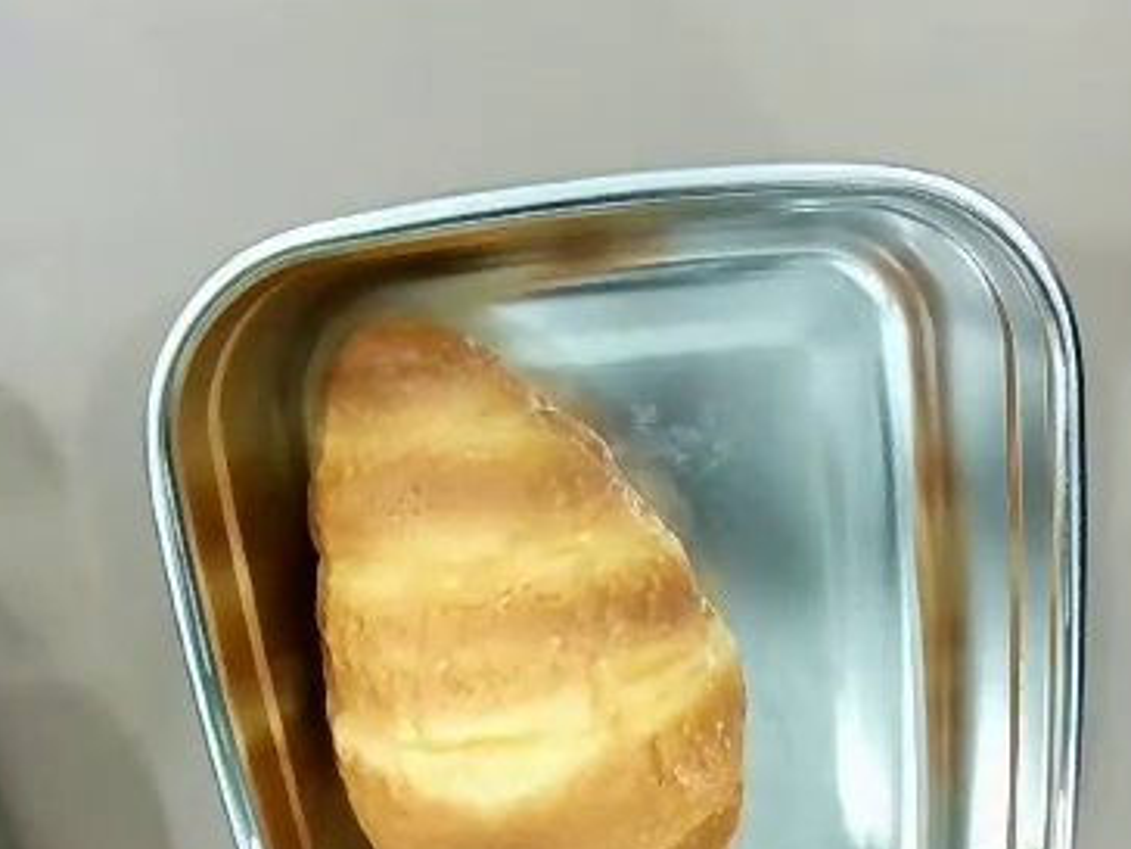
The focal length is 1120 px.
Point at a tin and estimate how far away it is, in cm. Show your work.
Pixel: (1008, 443)
Edges: (217, 780), (1082, 643)
Apparent size = sqrt((1082 - 217)^2 + (780 - 643)^2) = 876 px
True size: about 12.9 cm
Distance = focal length * true size / apparent size = 1120 * 12.9 / 876 = 16.5 cm
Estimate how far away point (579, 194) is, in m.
0.135
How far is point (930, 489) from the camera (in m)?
0.195
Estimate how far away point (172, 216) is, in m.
0.183
